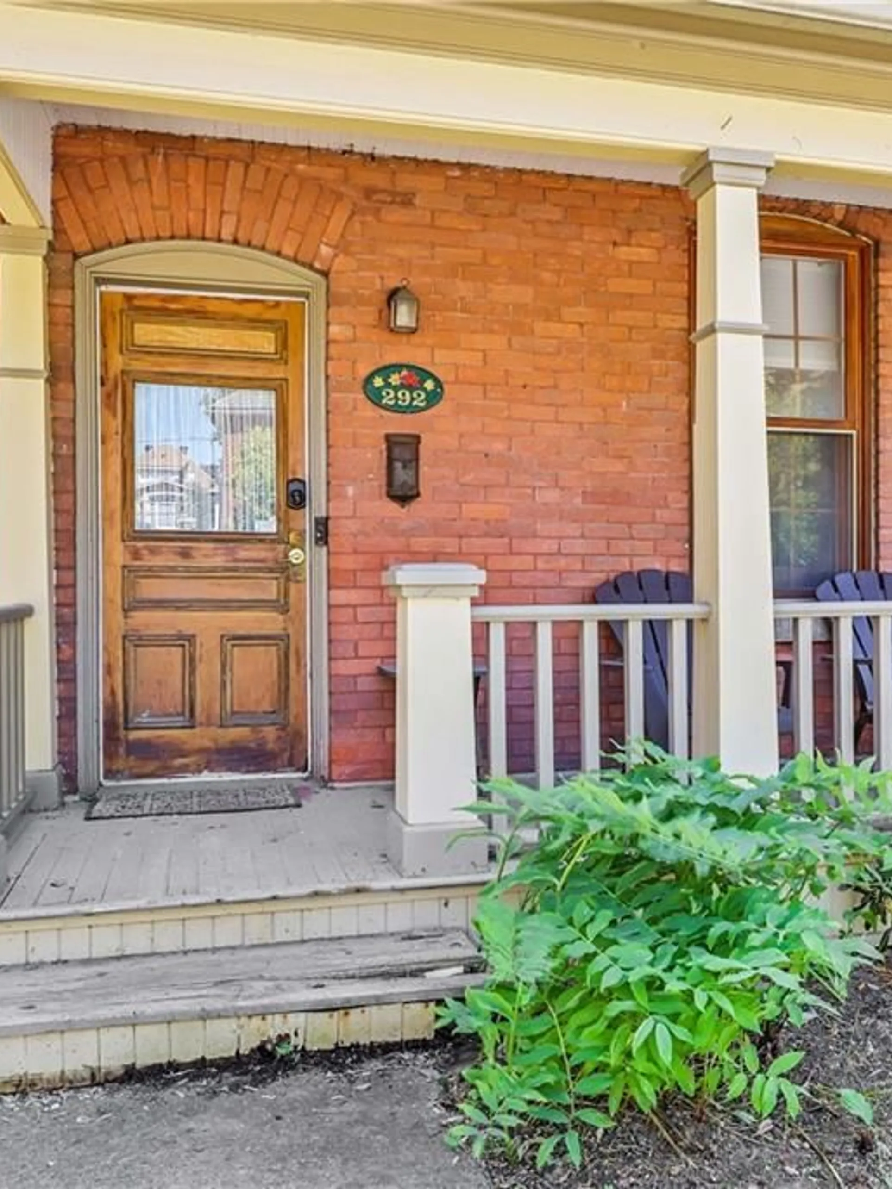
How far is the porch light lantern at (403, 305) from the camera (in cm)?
402.7
